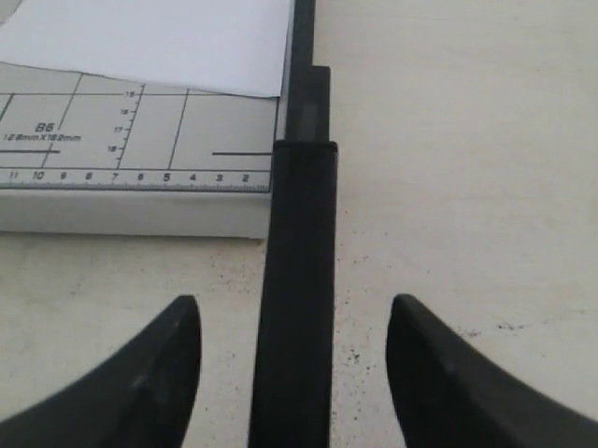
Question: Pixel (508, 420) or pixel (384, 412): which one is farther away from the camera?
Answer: pixel (384, 412)

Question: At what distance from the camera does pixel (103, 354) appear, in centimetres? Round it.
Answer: approx. 18 cm

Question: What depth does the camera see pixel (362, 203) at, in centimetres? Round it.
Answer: approx. 21 cm

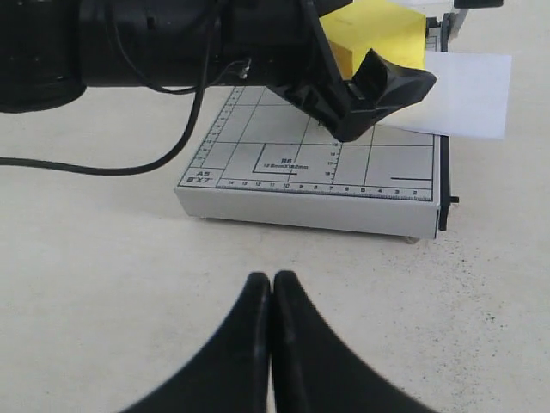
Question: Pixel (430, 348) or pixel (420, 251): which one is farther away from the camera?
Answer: pixel (420, 251)

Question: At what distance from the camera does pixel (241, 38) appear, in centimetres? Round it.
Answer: approx. 21 cm

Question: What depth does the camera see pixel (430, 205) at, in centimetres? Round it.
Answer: approx. 25 cm

